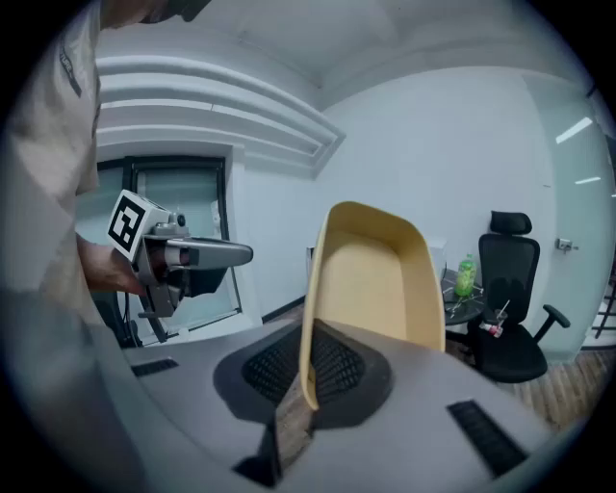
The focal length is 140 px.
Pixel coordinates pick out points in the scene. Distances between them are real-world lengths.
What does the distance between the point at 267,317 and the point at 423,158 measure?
2.111m

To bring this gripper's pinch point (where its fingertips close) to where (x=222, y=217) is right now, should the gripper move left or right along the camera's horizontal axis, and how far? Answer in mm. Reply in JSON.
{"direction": "left", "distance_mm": 815}

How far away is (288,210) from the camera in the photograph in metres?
1.541

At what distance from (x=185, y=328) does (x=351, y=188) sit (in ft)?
7.206

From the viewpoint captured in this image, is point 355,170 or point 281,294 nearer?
point 355,170

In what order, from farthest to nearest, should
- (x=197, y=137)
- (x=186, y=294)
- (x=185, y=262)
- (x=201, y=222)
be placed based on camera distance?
(x=201, y=222), (x=197, y=137), (x=186, y=294), (x=185, y=262)

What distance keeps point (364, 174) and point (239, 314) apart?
1.992 m

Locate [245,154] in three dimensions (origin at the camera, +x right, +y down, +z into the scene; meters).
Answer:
(-0.587, -0.853, 1.167)

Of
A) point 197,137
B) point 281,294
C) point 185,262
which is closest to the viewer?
point 185,262

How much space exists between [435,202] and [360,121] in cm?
110.2

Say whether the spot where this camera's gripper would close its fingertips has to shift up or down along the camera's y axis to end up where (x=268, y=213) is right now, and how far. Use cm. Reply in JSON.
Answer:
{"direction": "up", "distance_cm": 37.1}

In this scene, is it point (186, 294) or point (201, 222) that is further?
point (201, 222)

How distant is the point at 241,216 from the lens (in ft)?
3.771

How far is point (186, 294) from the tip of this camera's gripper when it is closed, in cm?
19.1

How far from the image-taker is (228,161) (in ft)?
3.646

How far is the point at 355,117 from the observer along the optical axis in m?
1.221

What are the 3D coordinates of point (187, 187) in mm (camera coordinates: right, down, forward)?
(-1123, -540, 1057)

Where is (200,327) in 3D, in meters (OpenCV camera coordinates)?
(-1.087, 0.830, 1.144)

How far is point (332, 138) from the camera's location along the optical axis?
1449 mm

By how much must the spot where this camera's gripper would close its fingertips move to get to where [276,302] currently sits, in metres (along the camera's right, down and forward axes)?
(-0.345, 0.579, 1.412)

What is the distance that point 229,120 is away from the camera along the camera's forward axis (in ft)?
3.058

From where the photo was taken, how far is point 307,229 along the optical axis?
1.744 metres

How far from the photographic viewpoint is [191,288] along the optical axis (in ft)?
0.586

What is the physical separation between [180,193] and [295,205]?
1163 millimetres

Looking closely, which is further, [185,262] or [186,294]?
[186,294]

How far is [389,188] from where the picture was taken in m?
1.171

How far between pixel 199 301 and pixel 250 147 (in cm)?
158.5
